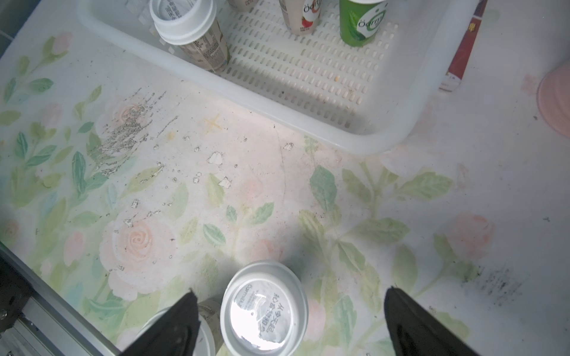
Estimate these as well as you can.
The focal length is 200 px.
To help a person at the camera spot the green-labelled cup @ (x=363, y=14), should I tell them it's right or left of the yogurt cup @ (x=264, y=318)? right
Suppose someone mistakenly exchanged the positions of the yogurt cup @ (x=264, y=318) and the green-labelled cup @ (x=363, y=14). Would the yogurt cup @ (x=264, y=318) end up on the left or right of the green-labelled cup @ (x=363, y=14) from this camera's view? right
